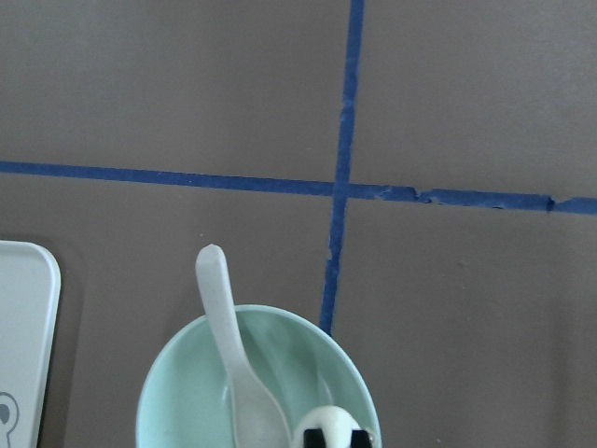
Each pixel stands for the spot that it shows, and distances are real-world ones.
Between the point at x=534, y=121 and the point at x=420, y=176, how far is it?
around 7.6 cm
how far away is the point at x=479, y=355 from the camera in this shot
around 25.7 cm
How far into the scene is the point at x=420, y=176, counting from the camera?
around 28.1 cm
Give the depth of the point at x=531, y=62 relative to the camera.
around 27.5 cm
Which is at a greater distance from the camera, the point at x=205, y=70 or the point at x=492, y=376?
the point at x=205, y=70
Looking at this photo, what's the depth of the point at x=534, y=121?
around 26.9 cm
